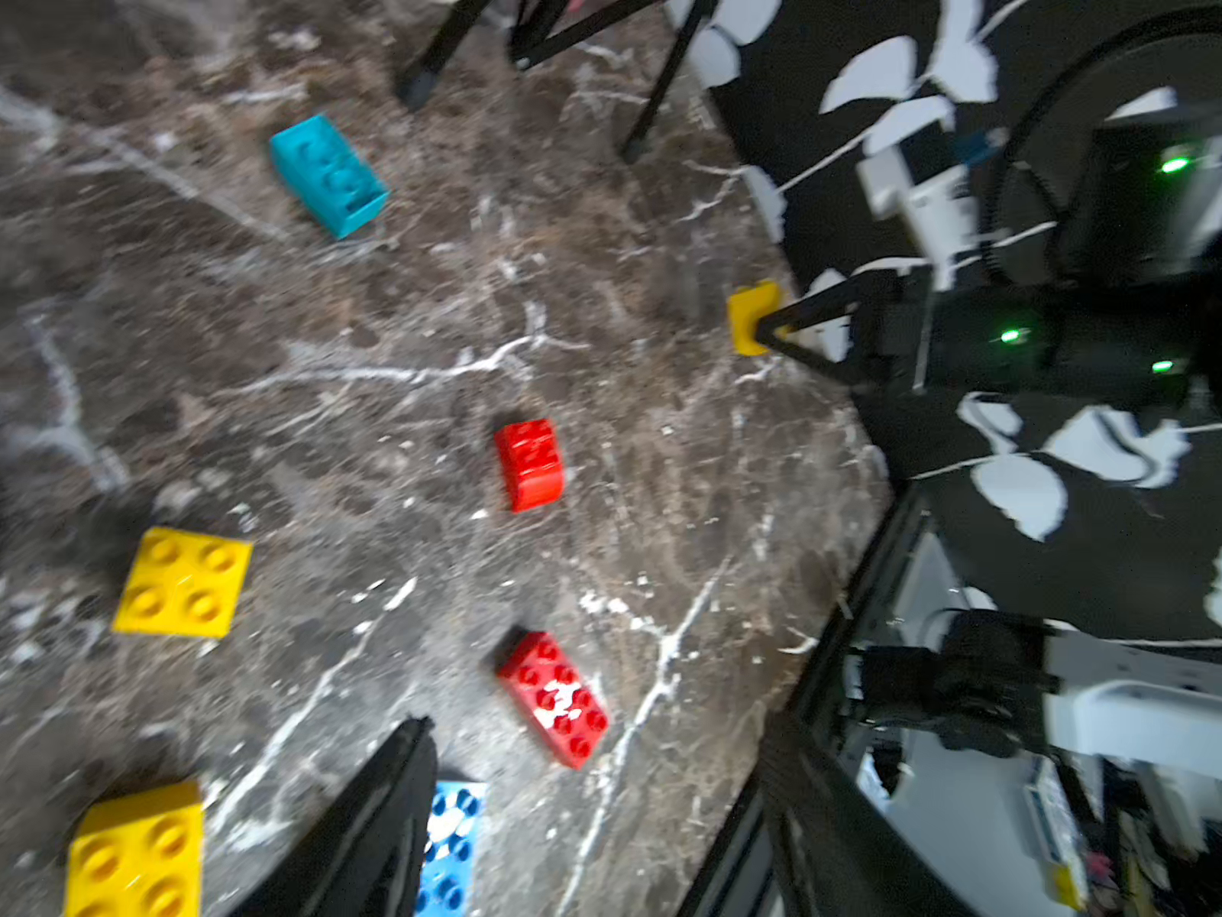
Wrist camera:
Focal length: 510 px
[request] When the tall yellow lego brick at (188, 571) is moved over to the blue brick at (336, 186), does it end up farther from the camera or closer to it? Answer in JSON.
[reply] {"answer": "farther"}
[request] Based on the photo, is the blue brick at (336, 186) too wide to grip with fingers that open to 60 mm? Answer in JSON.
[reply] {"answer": false}
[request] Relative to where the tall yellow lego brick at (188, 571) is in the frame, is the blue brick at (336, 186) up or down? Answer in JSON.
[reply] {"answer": "up"}
